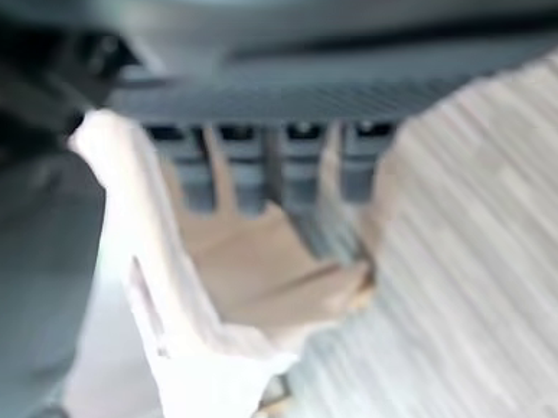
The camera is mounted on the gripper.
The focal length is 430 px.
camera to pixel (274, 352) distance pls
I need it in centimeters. roughly 111.9 centimeters
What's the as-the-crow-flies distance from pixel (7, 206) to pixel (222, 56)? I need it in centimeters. roughly 4.0 centimeters
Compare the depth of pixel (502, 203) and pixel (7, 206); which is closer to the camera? pixel (7, 206)
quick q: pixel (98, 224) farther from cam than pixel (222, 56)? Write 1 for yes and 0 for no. 1
